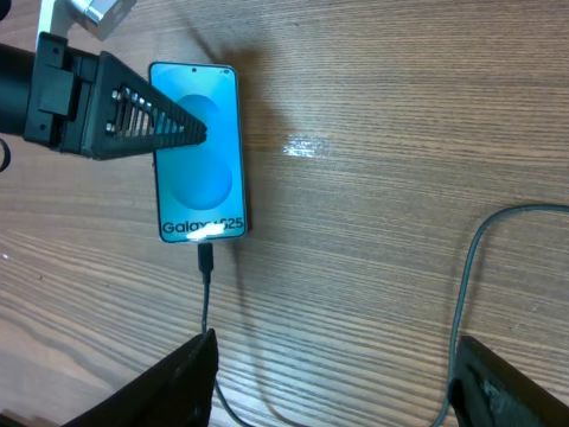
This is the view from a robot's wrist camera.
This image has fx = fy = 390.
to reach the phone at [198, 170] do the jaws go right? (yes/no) No
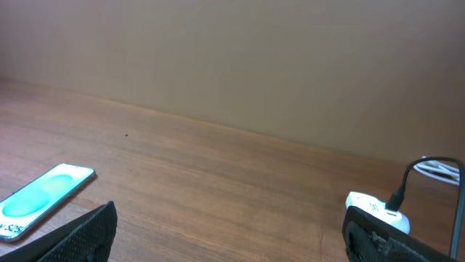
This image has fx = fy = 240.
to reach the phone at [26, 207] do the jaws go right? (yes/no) No
